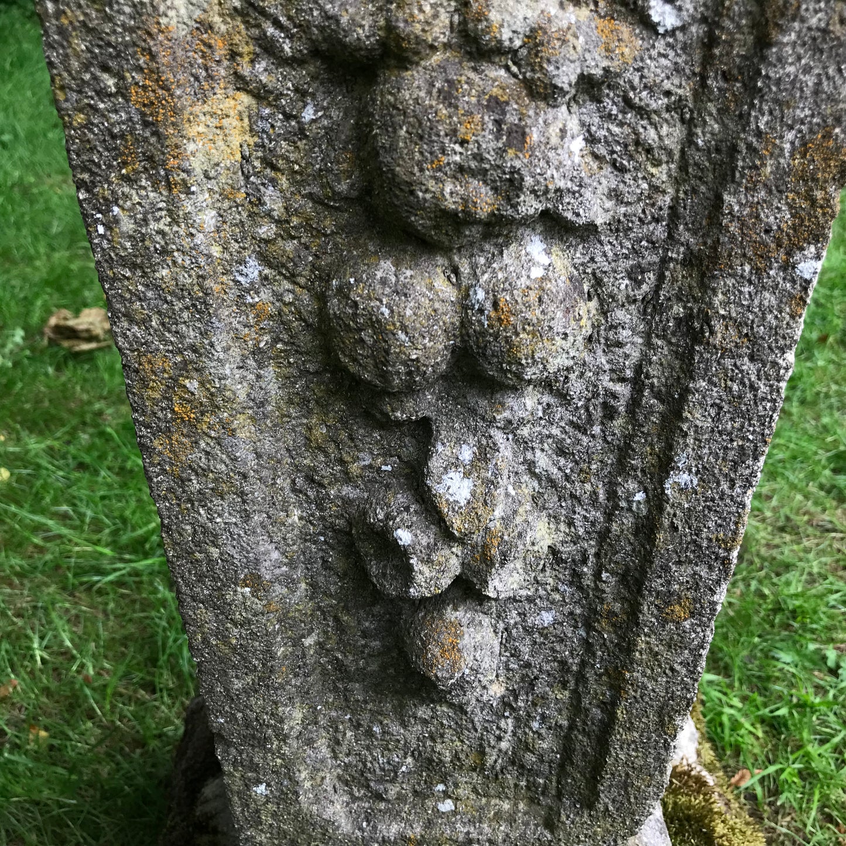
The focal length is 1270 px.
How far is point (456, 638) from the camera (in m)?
0.693
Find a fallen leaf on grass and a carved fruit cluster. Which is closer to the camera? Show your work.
Fallen leaf on grass: pixel (79, 330), depth ≈ 159.7 cm
Carved fruit cluster: pixel (454, 314), depth ≈ 60.1 cm
Compare the depths: 60.1 < 159.7
Closer to the camera: carved fruit cluster
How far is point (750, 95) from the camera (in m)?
0.568
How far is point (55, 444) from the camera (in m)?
1.400
